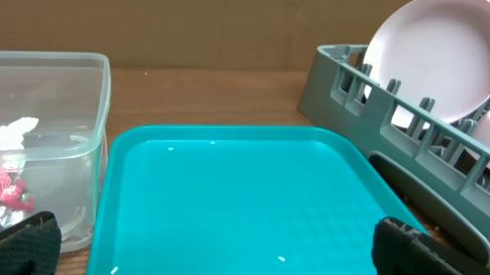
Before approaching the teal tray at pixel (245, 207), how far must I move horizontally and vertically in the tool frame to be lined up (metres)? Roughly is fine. 0.03 m to the right, 0.16 m down
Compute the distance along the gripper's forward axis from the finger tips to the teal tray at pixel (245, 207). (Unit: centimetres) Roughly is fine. 18 cm
